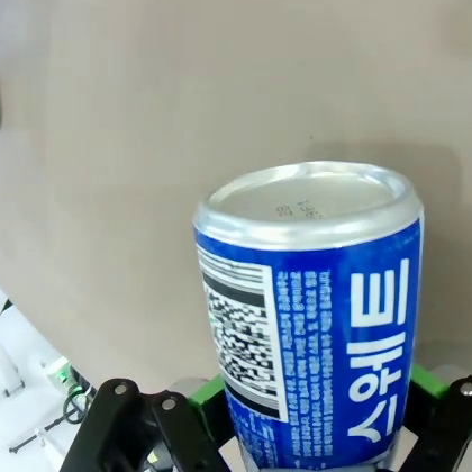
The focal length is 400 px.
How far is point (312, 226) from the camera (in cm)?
7.1
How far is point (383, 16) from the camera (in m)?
0.11
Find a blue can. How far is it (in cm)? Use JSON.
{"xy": [310, 292], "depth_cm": 7.2}
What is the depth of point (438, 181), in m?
0.12
